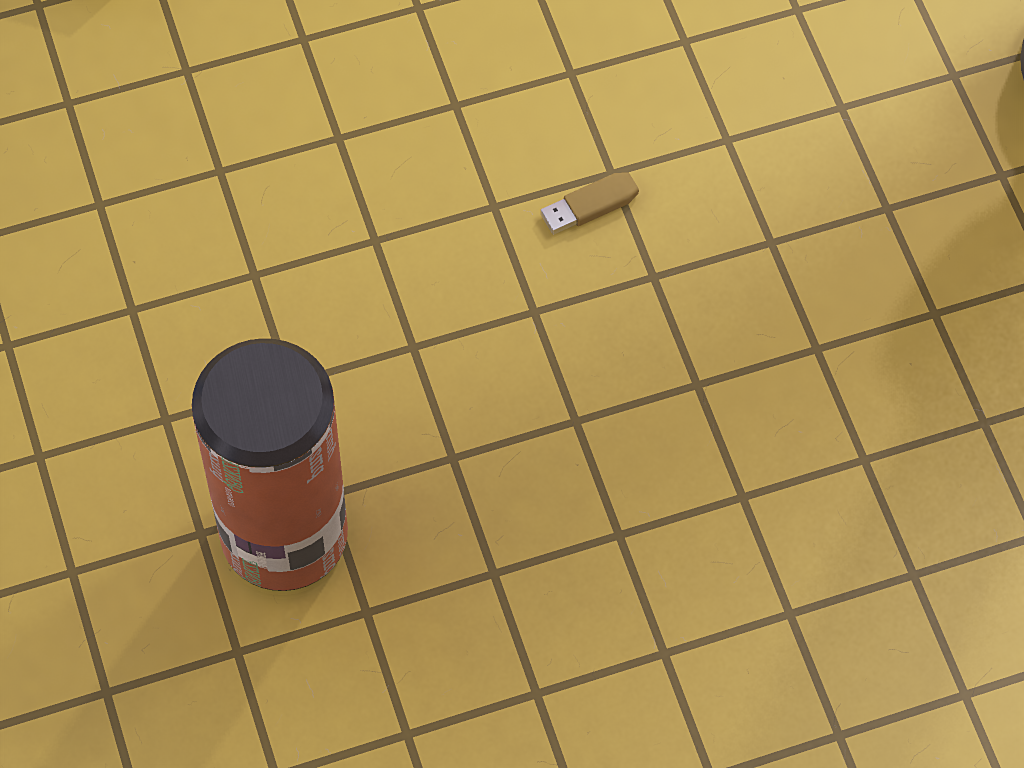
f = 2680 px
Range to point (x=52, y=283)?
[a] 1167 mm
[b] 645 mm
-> [a]
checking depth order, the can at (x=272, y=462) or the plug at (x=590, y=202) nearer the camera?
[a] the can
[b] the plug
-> [a]
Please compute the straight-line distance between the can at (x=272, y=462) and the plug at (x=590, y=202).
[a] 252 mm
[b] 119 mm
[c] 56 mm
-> [a]
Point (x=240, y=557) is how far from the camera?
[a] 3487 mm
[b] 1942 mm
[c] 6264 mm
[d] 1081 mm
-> [d]
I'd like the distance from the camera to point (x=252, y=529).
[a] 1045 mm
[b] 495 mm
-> [a]
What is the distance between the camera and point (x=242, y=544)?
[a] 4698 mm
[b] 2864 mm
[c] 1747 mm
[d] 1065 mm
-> [d]
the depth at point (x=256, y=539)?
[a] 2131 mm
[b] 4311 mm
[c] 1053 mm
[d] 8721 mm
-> [c]
